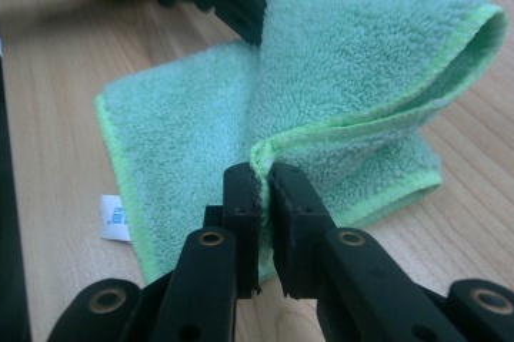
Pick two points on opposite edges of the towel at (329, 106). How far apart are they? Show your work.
Actual span ≈ 15.0 cm
Opposite edges: (125, 211), (505, 17)
Apparent span = √((505 − 125)² + (211 − 17)²) = 427 px
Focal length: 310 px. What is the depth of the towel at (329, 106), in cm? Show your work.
Depth = focal length × actual span / apparent span = 310 × 15.0 / 427 = 10.9 cm
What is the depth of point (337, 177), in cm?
10.4
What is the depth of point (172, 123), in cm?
16.4
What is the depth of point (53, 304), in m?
0.136
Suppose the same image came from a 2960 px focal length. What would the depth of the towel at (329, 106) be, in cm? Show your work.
Depth = focal length × actual span / apparent span = 2960 × 15.0 / 427 = 104.0 cm
